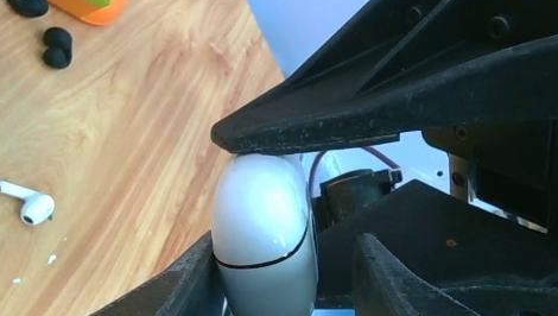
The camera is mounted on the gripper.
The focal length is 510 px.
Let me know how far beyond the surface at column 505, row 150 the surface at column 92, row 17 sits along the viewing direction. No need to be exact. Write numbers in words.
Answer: Two hundred eleven millimetres.
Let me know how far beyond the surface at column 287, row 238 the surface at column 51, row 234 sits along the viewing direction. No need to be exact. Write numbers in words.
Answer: One hundred eighty-three millimetres.
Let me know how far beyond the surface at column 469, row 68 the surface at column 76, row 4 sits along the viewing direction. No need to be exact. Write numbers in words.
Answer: Two hundred thirty-four millimetres.
